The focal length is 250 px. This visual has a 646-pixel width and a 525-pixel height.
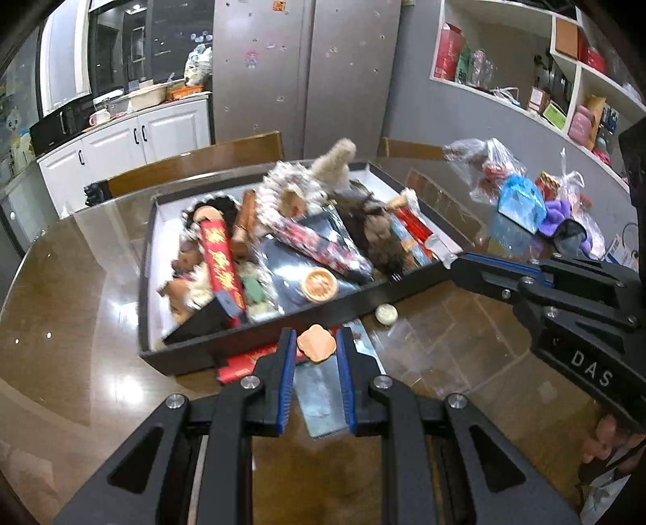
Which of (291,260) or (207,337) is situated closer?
(207,337)

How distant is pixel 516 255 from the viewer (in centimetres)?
30.4

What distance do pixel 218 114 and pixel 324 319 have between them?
44.00 inches

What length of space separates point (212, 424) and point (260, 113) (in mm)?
1210

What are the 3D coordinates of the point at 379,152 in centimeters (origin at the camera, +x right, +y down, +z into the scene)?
(37.5, -70.6, 133.4)

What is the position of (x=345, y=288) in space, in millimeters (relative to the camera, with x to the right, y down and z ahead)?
(21, 13, 179)

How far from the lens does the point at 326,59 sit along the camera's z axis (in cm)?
84.1

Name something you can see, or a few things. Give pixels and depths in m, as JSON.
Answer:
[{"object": "red box", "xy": [242, 364], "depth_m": 0.159}, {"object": "silver packet", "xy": [323, 400], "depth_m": 0.160}, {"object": "black tray", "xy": [259, 338], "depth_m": 0.160}]

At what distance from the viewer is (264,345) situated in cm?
16.8

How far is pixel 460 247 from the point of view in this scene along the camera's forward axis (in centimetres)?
24.3

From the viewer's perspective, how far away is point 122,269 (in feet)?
0.73

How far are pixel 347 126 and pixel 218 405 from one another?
136.0 centimetres

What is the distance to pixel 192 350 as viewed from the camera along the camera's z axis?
0.14 metres

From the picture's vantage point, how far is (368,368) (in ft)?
0.29

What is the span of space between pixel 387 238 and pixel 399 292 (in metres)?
0.06

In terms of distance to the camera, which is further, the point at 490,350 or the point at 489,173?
the point at 489,173

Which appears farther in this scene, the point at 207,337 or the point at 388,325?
the point at 388,325

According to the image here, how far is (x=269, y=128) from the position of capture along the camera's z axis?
103.2cm
